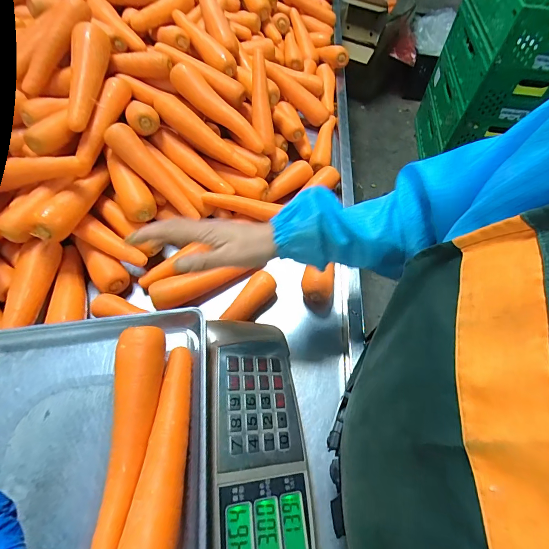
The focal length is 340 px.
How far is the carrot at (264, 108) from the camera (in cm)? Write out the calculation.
Edge pixels: (255, 49), (269, 155)
True size ~ 19.7 cm
Size in pixels = sqrt((269 - 255)**2 + (155 - 49)**2) = 107 px
Depth = focal length * true size / size in pixels = 340 * 19.7 / 107 = 62.6 cm
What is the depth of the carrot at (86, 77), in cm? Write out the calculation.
Edge pixels: (86, 22), (82, 132)
True size ~ 17.4 cm
Size in pixels = sqrt((86 - 82)**2 + (132 - 22)**2) = 110 px
Depth = focal length * true size / size in pixels = 340 * 17.4 / 110 = 53.8 cm
